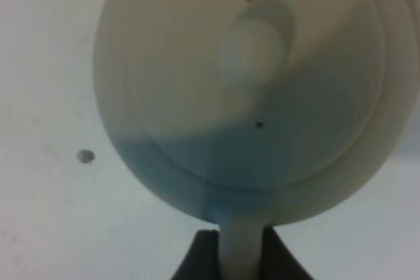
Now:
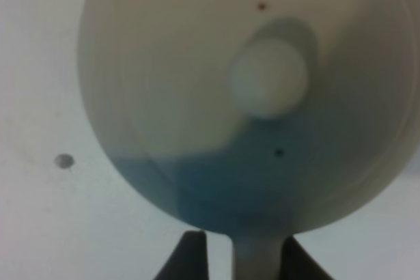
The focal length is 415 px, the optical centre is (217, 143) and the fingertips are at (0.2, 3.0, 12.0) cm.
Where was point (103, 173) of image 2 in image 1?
[121, 167]
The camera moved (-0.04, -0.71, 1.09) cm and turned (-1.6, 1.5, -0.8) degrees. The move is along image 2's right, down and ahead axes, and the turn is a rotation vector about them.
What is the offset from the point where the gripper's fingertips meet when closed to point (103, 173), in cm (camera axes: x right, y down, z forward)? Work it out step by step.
Match in image 1: (121, 167)
Lens distortion: small
With the camera's turn undone = (121, 167) rotated by (1.6, -1.5, 0.8) degrees = (109, 154)
Disparity in y = 154 - 173 = -19 px
Pixels from centre = 154 - 143 = 11 px
Depth = (focal length * move down - pixels from centre * move ahead) / disparity = (415 * (-0.71) - 11 * 1.09) / (-19) = (-294.65 - 11.99) / (-19) = -306.64 / (-19) = 16.1 cm
Right of the camera = (x - centre x) * depth / focal length = (103 - 217) * 16.1 / 415 = -4.4 cm
Down from the camera = (y - centre y) * depth / focal length = (173 - 143) * 16.1 / 415 = 1.2 cm
Offset = (right, down, depth) - fingertips = (-4.4, 1.2, 16.1) - (0.2, 3.0, 12.0) = (-4.6, -1.8, 4.1) cm
Between the fingers? no
